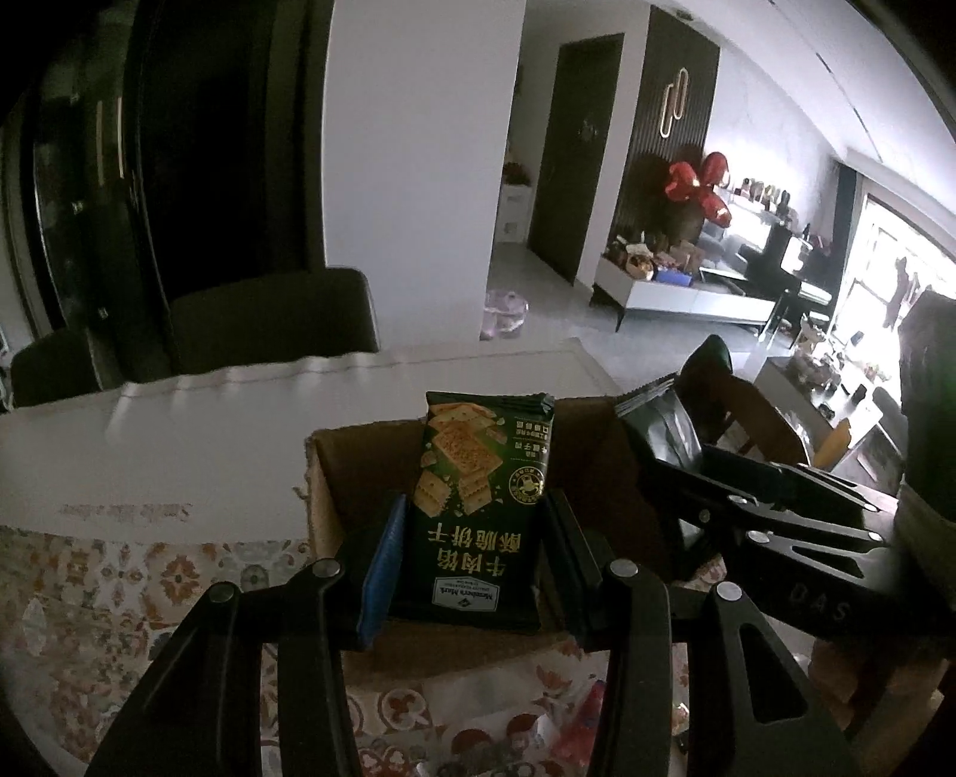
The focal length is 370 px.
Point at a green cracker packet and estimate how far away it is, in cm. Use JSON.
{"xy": [469, 559], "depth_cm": 10.8}
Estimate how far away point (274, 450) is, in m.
0.38
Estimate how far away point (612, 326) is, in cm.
225.4
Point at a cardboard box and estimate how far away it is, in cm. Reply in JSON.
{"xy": [353, 462], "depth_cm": 23.0}
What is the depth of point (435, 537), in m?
0.11
